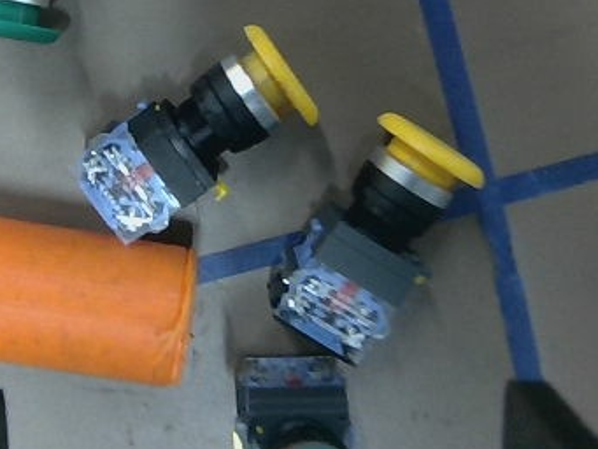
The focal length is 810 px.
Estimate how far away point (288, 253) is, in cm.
28.8
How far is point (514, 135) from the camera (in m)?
0.286
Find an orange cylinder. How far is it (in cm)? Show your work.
Pixel: (30, 293)
Edge pixels: (51, 367), (73, 230)
Size in the image = √((73 − 51)² + (367 − 230)²) = 139 px
Real size ≈ 4.3 cm
Depth = focal length × real size ÷ size in the image = 810 × 4.3 ÷ 139 = 25.1 cm
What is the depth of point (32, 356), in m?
0.253
